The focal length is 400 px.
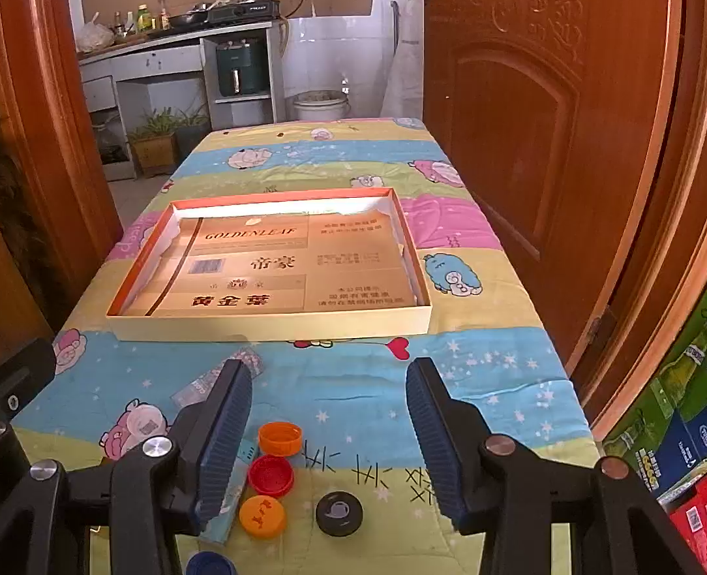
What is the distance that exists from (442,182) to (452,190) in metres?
0.029

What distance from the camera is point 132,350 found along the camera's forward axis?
0.335m

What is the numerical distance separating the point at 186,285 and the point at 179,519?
0.367 metres

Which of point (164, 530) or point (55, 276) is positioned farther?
point (55, 276)

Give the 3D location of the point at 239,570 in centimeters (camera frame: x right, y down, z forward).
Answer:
(-6.7, 17.8, 19.6)

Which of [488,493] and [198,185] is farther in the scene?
[198,185]

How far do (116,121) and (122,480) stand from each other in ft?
7.613

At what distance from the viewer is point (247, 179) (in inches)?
24.32

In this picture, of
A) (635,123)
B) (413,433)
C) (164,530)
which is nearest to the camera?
(164,530)

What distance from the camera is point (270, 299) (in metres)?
0.375

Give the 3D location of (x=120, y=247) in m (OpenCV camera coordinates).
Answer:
(-0.312, -0.051, 0.471)

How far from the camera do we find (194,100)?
1906mm

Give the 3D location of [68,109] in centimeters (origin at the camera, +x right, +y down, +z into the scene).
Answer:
(-33.7, -20.7, 35.1)

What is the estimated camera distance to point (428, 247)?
0.458 meters

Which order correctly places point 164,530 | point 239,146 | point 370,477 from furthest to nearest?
point 239,146 > point 370,477 > point 164,530

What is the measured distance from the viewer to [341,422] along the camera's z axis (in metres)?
0.286

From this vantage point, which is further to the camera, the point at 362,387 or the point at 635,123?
the point at 635,123

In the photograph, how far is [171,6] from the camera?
1728 mm

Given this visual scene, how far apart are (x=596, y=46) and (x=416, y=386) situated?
2.283ft

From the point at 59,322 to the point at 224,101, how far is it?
70.05 inches

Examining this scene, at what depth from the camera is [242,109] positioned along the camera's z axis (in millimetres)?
1919

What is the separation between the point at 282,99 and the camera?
1.862 m

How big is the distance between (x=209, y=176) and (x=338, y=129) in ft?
0.999
